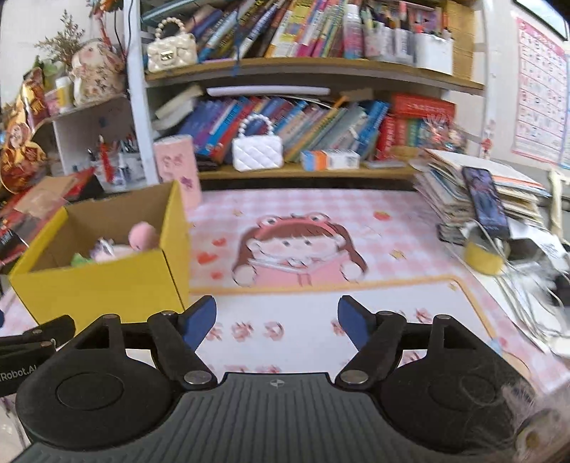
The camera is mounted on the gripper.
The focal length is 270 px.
Q1. So how far away from us is pixel x=138, y=139 in this picture? Use a full sentence.
A1. The depth of pixel x=138, y=139 is 608 mm.

Q2. Estimate the distance between the camera and pixel x=338, y=342. Use a full sentence.
A2. Relative to the camera, pixel x=338, y=342 sits at a depth of 288 mm.

Q3. I'm wondering how far pixel x=338, y=342 is from pixel x=435, y=186. Use a full sentence.
A3. distance from pixel x=435, y=186 to pixel x=338, y=342 is roughly 441 mm

Q4. Give the depth of pixel x=410, y=136 relative to the camera. Use a full sentence.
A4. The picture puts pixel x=410, y=136 at a depth of 713 mm.

Q5. How far is pixel x=110, y=193 beyond pixel x=182, y=216 as seen from the camera? Use a full sentence.
A5. From the camera, pixel x=110, y=193 is more distant than pixel x=182, y=216 by 324 mm.

Q6. How far back from the lens is pixel x=321, y=140? Use a full sentence.
A6. Pixel x=321, y=140 appears at a camera distance of 686 mm.

Q7. does the camera sit more than 300 mm from pixel x=435, y=186
Return a boolean.
A7. True

